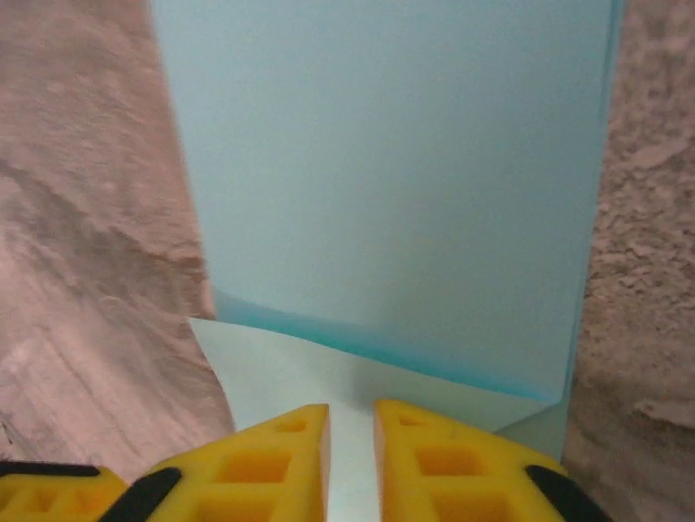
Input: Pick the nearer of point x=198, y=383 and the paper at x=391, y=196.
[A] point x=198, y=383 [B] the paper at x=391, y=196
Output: B
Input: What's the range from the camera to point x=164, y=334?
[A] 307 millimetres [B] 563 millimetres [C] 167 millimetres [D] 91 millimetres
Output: C
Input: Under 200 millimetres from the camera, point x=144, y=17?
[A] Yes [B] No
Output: A
